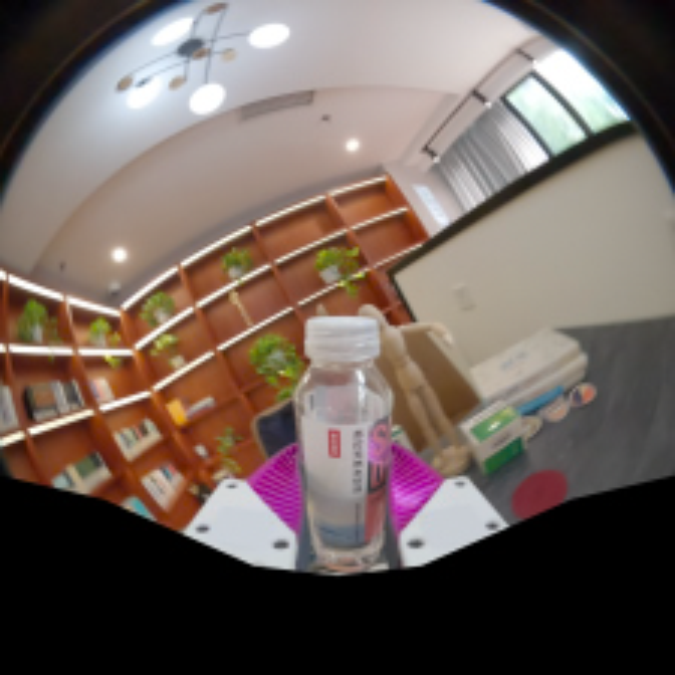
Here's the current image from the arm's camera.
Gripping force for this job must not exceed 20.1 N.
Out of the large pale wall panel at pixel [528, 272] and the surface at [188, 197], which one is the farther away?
The surface at [188, 197].
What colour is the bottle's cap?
White
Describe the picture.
A fisheye view of a room shows a gripper close to a clear bottle, with a wooden mannequin, a table and lit shelves holding books and plants behind it.
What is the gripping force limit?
20.1 N
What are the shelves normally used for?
Storing and displaying things
